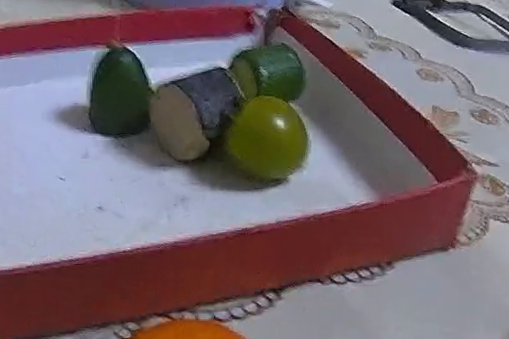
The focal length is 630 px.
**i need the depth for the round green fruit located at (268, 137)
(A) 24.8 centimeters
(B) 13.3 centimeters**
(A) 24.8 centimeters

**For a 8 centimeters opening, is the round green fruit located at (268, 137) narrow enough?
(A) Yes
(B) No**
(A) Yes

